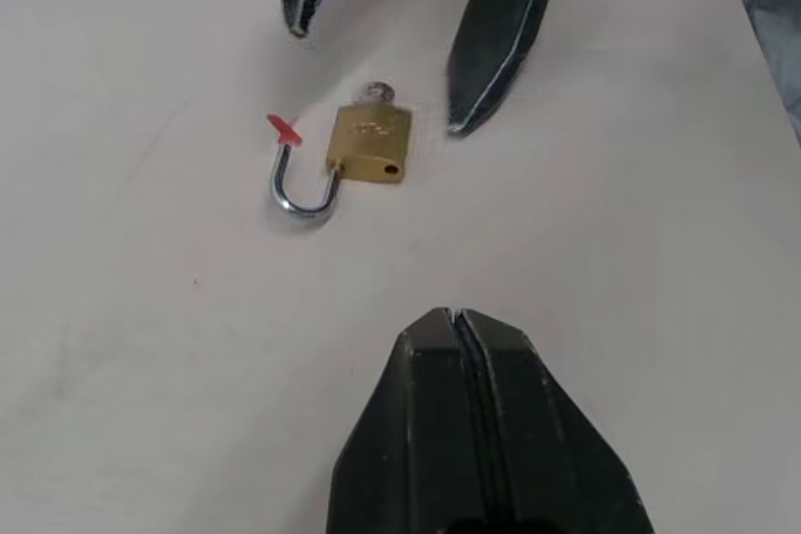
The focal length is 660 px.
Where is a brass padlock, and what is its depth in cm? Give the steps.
Pixel: (370, 131)
Endpoints: (334, 126), (409, 138)
Size in pixels = √((409 - 334)² + (138 - 126)²) = 76 px
Actual size ≈ 2.2 cm
Depth = focal length · actual size / size in pixels = 660 · 2.2 / 76 = 19.1 cm
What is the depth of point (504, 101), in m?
0.203
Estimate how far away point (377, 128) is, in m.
0.191
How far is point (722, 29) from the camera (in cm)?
22.9
